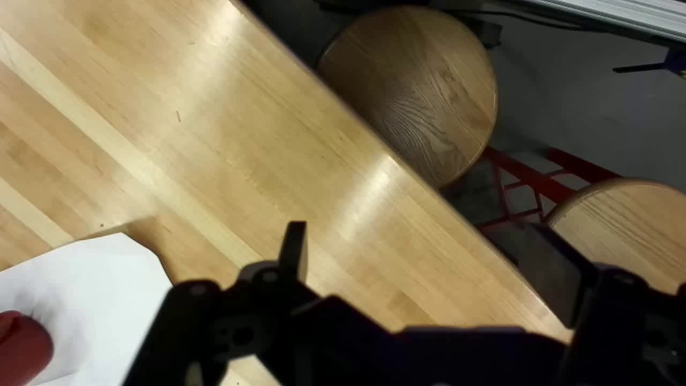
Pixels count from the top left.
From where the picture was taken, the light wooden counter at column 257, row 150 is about 400 mm away.
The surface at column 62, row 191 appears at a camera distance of 425 mm.
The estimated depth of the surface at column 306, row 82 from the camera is 382 mm.
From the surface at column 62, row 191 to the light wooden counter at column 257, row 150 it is 220 mm.
